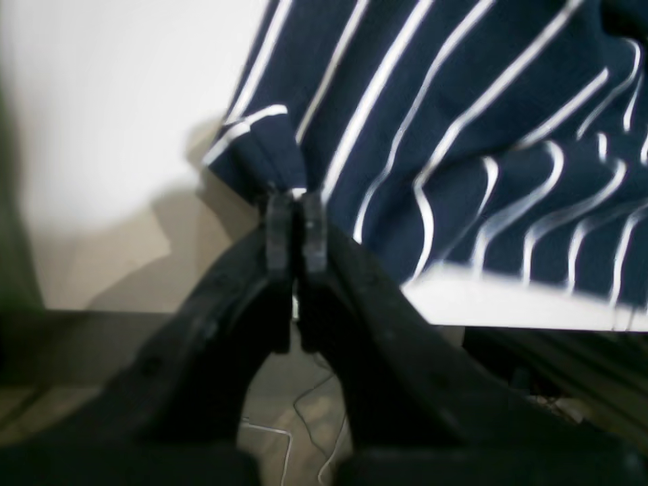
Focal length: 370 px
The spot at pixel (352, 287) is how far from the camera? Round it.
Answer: Roughly 8 cm from the viewpoint.
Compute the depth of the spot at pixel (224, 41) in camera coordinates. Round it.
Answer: 15 cm.
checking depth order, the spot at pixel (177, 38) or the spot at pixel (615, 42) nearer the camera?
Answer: the spot at pixel (177, 38)
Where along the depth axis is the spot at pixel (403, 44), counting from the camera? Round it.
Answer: The depth is 15 cm.
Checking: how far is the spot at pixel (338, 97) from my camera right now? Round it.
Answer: Somewhere near 15 cm.
